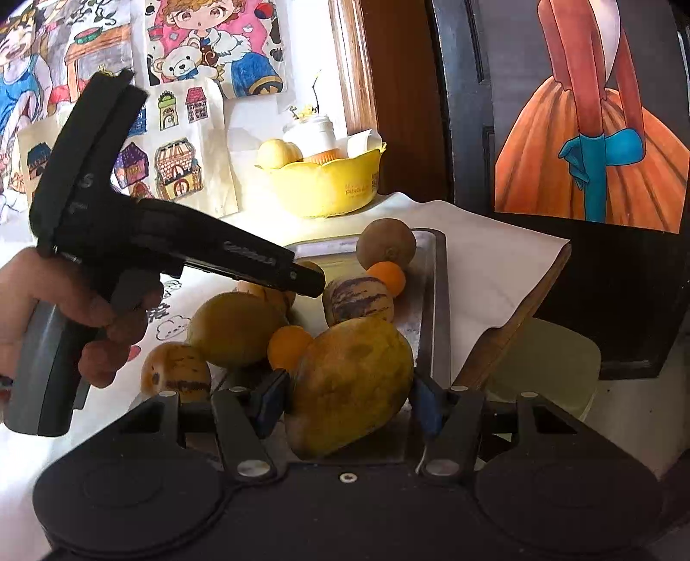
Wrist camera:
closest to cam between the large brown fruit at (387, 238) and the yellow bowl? the large brown fruit
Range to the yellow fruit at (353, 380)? about 110 mm
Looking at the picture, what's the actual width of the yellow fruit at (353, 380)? about 54 mm
